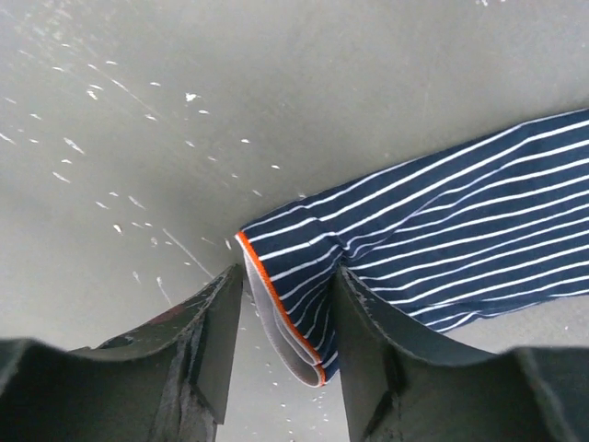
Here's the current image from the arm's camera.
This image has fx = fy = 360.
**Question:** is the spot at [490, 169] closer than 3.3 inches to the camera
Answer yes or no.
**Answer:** No.

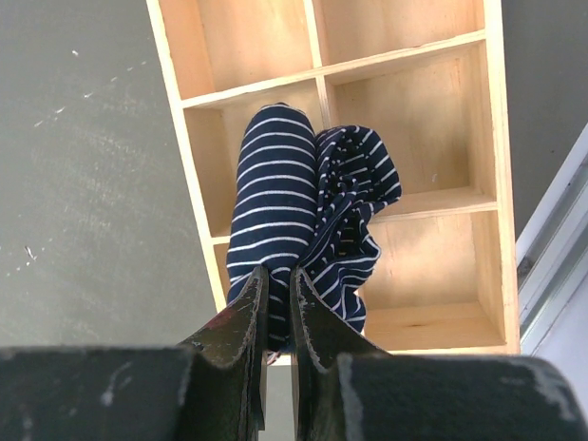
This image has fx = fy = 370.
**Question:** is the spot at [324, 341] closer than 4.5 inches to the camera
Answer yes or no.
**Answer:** Yes.

